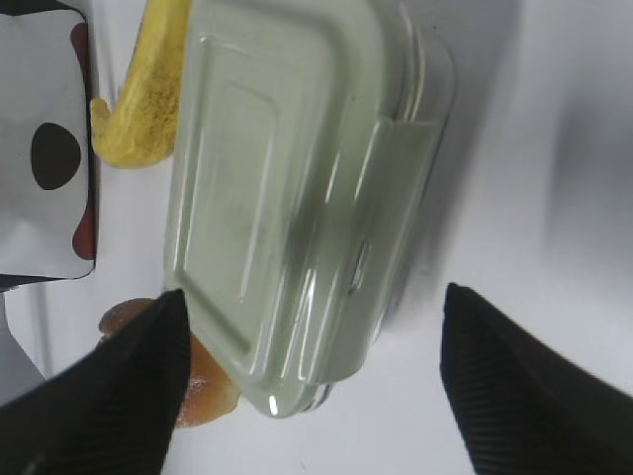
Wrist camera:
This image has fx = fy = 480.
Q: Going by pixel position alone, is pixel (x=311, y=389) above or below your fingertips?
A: Pixel (x=311, y=389) appears below the fingertips in the picture.
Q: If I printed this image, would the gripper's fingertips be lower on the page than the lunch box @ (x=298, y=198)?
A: Yes.
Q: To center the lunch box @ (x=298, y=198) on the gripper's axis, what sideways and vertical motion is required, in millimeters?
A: You'd move 4 millimeters to the left and 21 millimeters up.
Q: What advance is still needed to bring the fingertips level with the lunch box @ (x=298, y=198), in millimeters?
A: Around 30 millimeters to go.
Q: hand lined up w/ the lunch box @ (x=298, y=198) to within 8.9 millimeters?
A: No
